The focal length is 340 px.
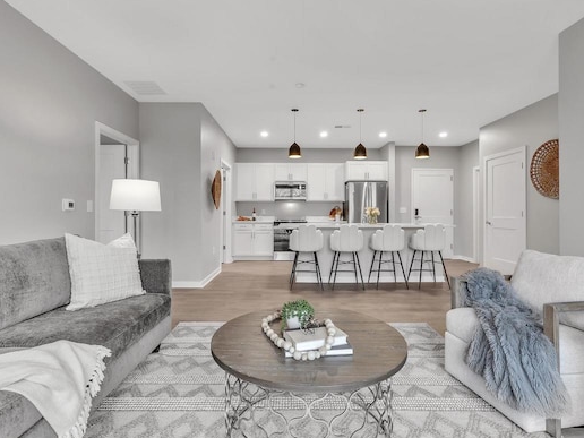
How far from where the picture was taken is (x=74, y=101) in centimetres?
333

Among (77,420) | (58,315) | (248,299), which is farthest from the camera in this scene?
(248,299)

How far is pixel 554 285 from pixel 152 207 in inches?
128

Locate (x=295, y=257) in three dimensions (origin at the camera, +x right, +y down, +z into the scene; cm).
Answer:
(6, 57, 504)

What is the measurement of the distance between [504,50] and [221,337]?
361cm

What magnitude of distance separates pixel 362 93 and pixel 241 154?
13.6 ft

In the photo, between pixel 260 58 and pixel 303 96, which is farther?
pixel 303 96

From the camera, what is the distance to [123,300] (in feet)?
7.85

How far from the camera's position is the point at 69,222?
3.27 meters

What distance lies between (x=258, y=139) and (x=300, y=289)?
353 centimetres

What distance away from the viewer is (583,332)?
68.3 inches

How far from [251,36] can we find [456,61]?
2101mm

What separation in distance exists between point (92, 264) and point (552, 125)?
5.51 metres

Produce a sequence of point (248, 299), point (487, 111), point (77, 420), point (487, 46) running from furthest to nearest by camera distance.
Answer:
point (487, 111) → point (248, 299) → point (487, 46) → point (77, 420)

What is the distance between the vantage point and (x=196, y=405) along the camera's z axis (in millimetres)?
1932

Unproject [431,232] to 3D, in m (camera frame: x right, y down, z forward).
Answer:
(1.99, 0.19, 4.81)

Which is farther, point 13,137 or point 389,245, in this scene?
point 389,245

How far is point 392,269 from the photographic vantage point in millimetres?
5215

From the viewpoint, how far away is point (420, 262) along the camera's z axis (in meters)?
5.31

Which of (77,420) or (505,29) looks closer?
(77,420)

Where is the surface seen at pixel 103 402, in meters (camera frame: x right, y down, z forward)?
(-1.08, 1.05, 1.96)

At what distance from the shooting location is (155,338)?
97.2 inches

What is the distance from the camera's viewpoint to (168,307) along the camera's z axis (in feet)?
8.77
